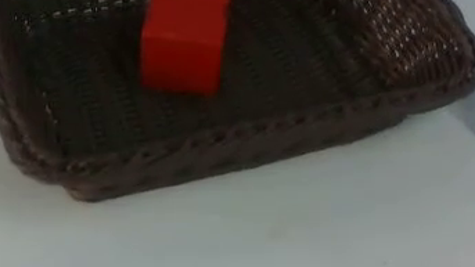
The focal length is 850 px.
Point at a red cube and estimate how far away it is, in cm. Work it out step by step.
Position in the image: (184, 29)
Opposite edges: (141, 33), (223, 43)
Span in the image = √((223 − 141)² + (43 − 33)²) = 83 px
Actual span ≈ 5.0 cm
Distance from the camera = focal length × actual span ÷ span in the image = 850 × 5.0 ÷ 83 = 51.2 cm
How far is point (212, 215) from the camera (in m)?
0.52
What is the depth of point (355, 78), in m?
0.57
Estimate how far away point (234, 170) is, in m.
0.54
